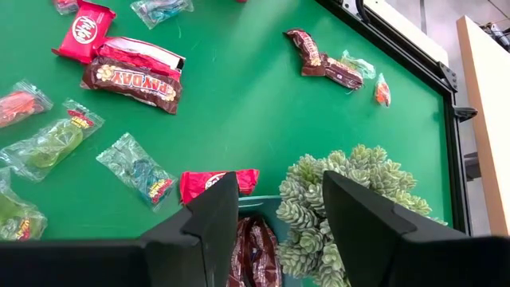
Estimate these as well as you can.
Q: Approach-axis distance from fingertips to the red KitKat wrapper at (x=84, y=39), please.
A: 19.1 cm
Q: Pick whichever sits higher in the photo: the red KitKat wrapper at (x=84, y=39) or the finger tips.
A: the red KitKat wrapper at (x=84, y=39)
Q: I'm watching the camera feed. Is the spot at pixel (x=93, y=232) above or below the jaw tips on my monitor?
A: below
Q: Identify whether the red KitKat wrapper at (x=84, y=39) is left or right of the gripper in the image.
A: left
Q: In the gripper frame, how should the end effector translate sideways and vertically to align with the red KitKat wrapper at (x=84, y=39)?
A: left: 18.9 cm and up: 6.2 cm
